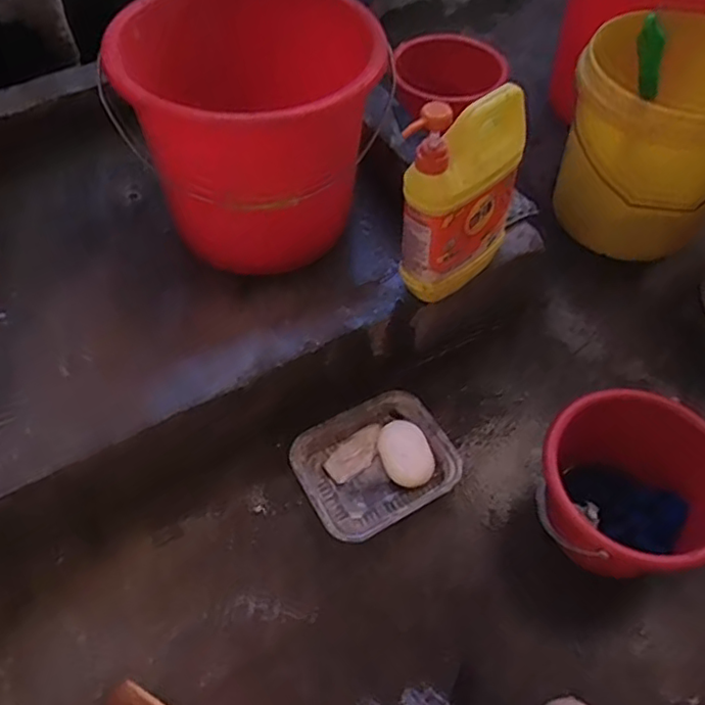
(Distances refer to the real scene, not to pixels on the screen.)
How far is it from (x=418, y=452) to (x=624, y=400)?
0.25 m

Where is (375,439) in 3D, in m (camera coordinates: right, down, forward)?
(0.029, 0.110, 0.827)

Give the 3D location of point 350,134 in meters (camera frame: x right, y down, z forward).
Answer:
(-0.002, -0.285, 0.861)

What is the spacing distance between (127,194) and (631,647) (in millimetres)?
955

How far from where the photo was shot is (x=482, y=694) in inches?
26.27

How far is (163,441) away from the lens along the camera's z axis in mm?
719

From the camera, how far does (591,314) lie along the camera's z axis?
0.95 metres

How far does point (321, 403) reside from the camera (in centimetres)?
81.7

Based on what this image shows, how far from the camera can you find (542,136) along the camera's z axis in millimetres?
1258

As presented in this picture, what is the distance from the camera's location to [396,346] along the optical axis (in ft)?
2.83

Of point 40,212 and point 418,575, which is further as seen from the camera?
point 40,212

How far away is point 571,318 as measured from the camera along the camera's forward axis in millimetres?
951

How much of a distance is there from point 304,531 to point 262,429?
129mm

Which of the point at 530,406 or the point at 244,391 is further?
the point at 530,406

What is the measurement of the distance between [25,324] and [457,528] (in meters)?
0.63

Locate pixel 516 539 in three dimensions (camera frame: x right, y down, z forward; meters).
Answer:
(0.189, 0.216, 0.761)

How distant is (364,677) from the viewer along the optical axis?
0.69 m

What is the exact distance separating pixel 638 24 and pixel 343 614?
77.9cm

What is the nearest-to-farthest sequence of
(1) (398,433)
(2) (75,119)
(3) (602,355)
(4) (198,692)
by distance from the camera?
(4) (198,692), (1) (398,433), (3) (602,355), (2) (75,119)

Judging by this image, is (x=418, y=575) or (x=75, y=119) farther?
(x=75, y=119)

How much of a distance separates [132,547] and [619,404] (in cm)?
55.3

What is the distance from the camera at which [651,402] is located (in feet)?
2.25

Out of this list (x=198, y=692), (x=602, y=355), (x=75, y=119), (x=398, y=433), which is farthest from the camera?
(x=75, y=119)
